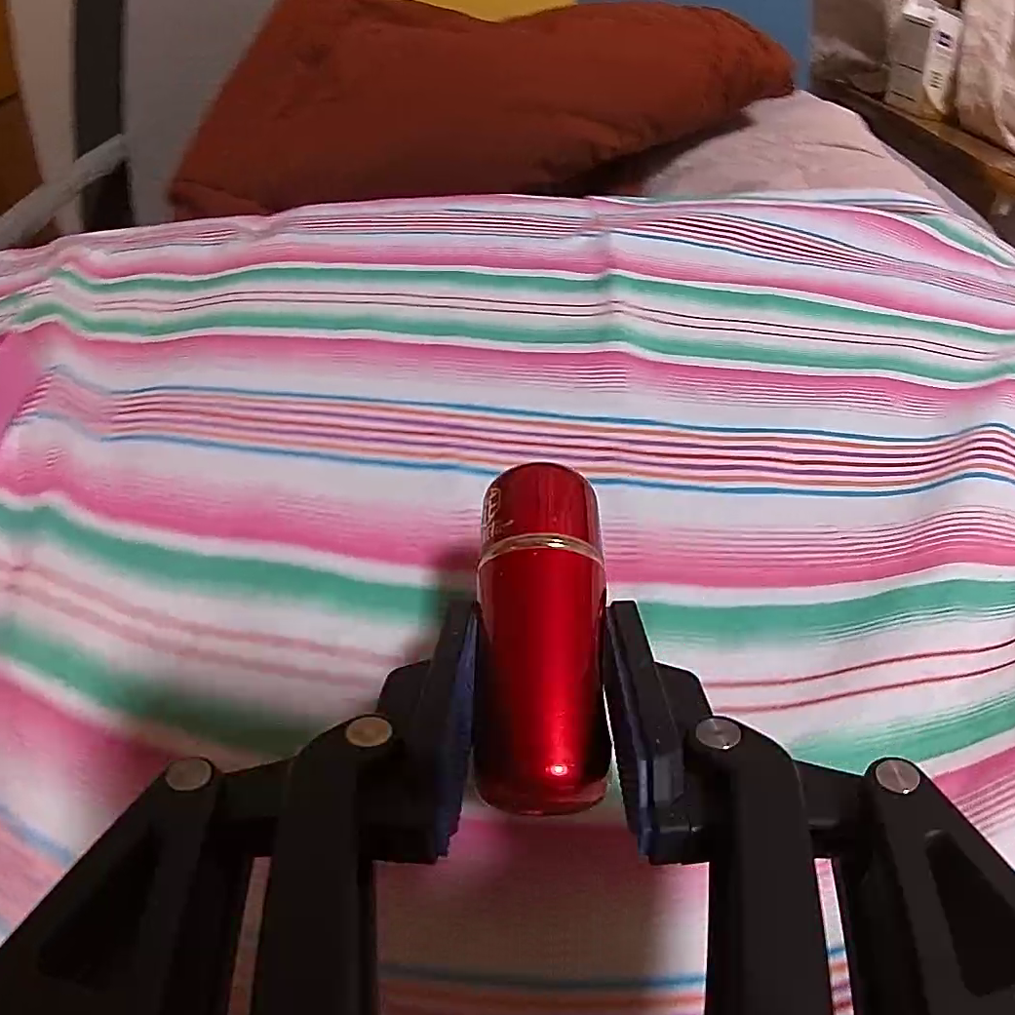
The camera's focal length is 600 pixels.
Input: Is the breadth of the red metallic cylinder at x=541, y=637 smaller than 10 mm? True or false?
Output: false
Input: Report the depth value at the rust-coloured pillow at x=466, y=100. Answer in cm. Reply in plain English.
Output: Measured from the camera, the rust-coloured pillow at x=466, y=100 is 40.1 cm away.
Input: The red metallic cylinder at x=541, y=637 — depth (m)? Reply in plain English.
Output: The range from the camera to the red metallic cylinder at x=541, y=637 is 0.103 m.
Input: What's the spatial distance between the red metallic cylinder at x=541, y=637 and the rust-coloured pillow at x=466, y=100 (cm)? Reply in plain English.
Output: As the crow flies, the red metallic cylinder at x=541, y=637 to the rust-coloured pillow at x=466, y=100 is 43.2 cm.
